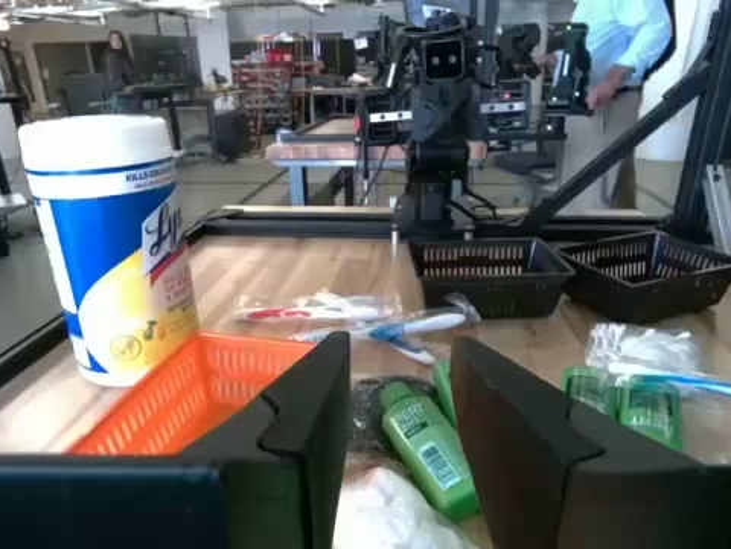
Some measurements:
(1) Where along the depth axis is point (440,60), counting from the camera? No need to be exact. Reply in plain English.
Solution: From where the picture was taken, point (440,60) is about 55 cm away.
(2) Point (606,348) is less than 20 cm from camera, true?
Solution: No
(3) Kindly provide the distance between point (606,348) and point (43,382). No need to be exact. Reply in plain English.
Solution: Taking depth into account, point (606,348) and point (43,382) are 49 cm apart.
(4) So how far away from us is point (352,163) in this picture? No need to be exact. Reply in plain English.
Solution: From where the picture was taken, point (352,163) is about 175 cm away.
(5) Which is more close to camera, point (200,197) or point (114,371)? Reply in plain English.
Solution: Between point (200,197) and point (114,371), the lens is nearest to point (114,371).
